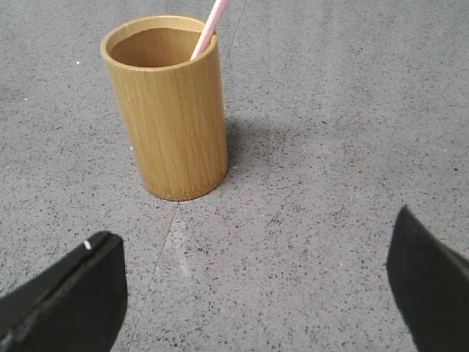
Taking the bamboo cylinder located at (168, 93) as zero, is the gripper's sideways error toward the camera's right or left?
right
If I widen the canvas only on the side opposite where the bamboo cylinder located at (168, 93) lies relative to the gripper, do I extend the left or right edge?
right
